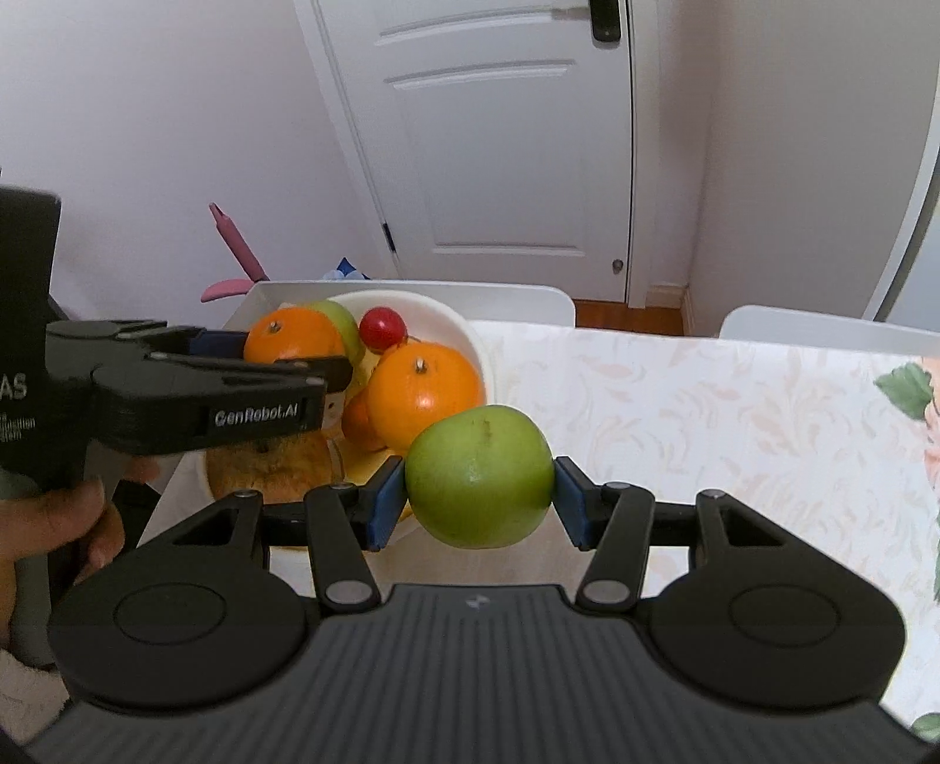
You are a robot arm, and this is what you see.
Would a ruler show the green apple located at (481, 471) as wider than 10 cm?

no

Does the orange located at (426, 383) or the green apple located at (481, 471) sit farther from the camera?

the orange

